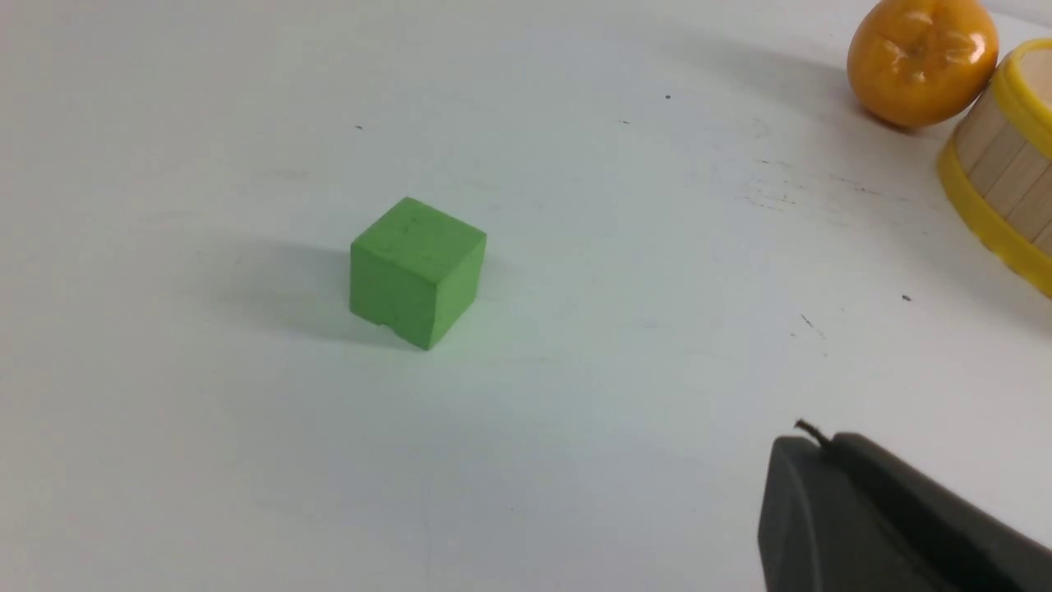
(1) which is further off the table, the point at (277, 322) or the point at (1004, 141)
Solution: the point at (1004, 141)
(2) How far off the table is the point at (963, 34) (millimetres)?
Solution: 67 mm
